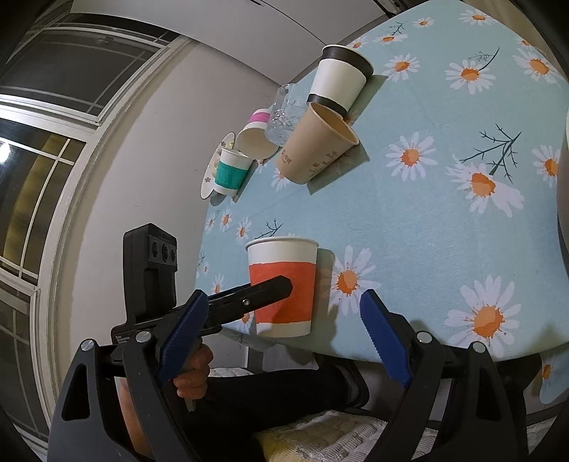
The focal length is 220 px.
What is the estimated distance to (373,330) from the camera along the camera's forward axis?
94mm

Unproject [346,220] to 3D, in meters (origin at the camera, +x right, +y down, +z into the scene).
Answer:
(0.067, -0.016, 0.216)

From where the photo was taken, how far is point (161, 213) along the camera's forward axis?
2.529ft

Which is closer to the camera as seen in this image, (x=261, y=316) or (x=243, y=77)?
(x=261, y=316)

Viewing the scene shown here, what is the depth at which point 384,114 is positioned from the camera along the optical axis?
0.663ft

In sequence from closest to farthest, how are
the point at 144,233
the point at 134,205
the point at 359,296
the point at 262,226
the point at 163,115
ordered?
the point at 144,233
the point at 359,296
the point at 262,226
the point at 134,205
the point at 163,115

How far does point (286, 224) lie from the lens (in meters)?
0.297

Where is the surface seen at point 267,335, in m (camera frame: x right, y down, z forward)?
(-0.013, 0.093, 0.190)

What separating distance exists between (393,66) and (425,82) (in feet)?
0.222

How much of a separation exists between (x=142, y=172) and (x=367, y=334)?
3.045ft

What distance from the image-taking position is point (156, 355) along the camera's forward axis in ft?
0.207

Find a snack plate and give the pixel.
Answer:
(215, 166)

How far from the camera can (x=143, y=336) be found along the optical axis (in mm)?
68

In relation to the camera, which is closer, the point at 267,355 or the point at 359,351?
the point at 359,351

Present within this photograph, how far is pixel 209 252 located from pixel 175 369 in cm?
46.9

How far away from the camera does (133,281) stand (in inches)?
5.81

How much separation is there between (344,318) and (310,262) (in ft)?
0.203

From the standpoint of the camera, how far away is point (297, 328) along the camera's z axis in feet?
0.626
